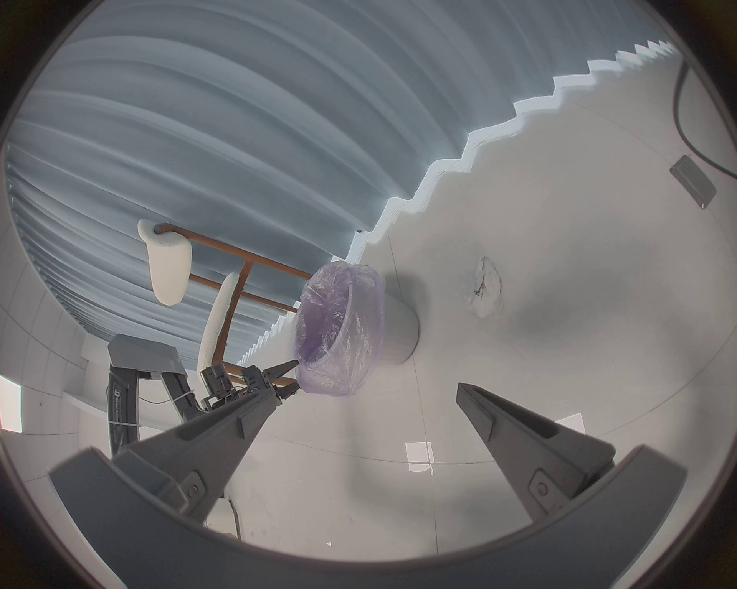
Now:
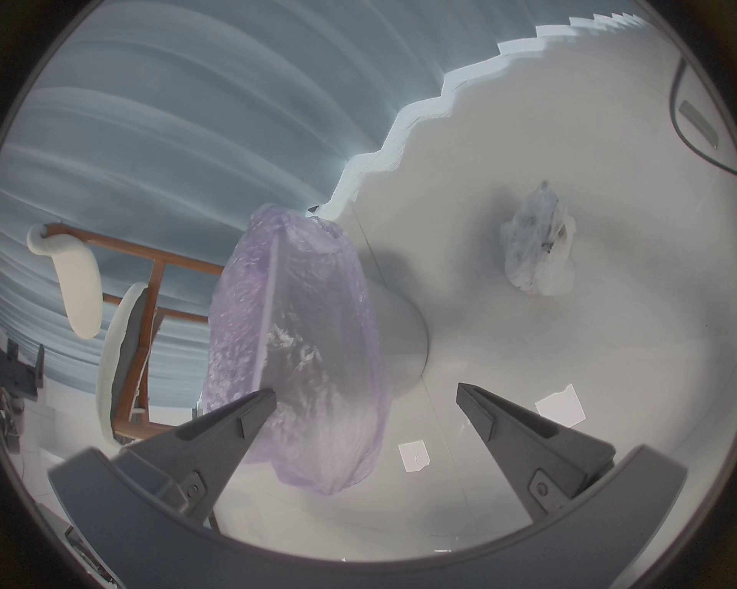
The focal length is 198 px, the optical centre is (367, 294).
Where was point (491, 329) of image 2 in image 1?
[452, 332]
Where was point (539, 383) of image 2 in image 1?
[472, 367]
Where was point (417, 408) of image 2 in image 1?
[406, 373]
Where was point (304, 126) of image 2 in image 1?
[359, 175]
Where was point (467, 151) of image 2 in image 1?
[468, 211]
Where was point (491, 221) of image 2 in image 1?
[467, 268]
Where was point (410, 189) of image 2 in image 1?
[427, 234]
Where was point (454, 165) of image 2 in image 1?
[457, 222]
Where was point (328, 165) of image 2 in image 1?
[374, 203]
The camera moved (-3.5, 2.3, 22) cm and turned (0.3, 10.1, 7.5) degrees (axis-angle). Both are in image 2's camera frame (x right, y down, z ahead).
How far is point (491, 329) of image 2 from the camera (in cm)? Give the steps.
Same point in image 1: (452, 332)
Lens distortion: too large to triangulate
Depth ≈ 22.8 cm
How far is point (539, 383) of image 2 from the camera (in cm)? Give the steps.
Same point in image 1: (472, 367)
Lens distortion: too large to triangulate
Depth ≈ 17.3 cm
